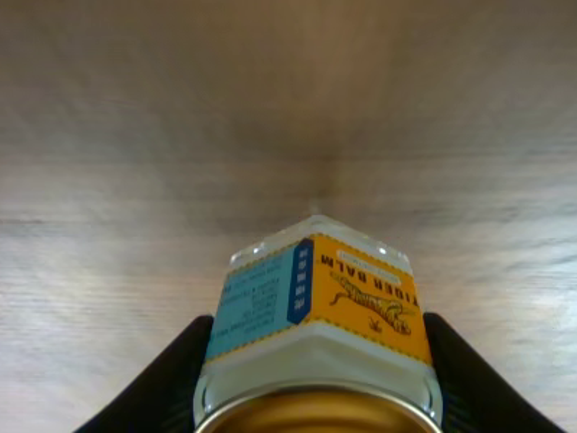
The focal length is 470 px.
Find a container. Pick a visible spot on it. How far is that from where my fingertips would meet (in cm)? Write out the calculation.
Where the fingertips would meet: at (318, 339), depth ≈ 9.5 cm
Container: at (316, 338), depth ≈ 7.0 cm
Ahead = object depth - fingertip depth = 7.0 - 9.5 = -2.5 cm
Right of the fingertips ≈ 0.0 cm
Down from the fingertips ≈ -0.9 cm
Distance = sqrt(ahead^2 + right^2 + down^2) = sqrt((-2.5)^2 + 0.0^2 + (-0.9)^2) = 2.7 cm
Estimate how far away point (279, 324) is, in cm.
7.4
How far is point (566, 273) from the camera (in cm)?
14.0
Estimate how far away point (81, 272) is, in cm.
14.3
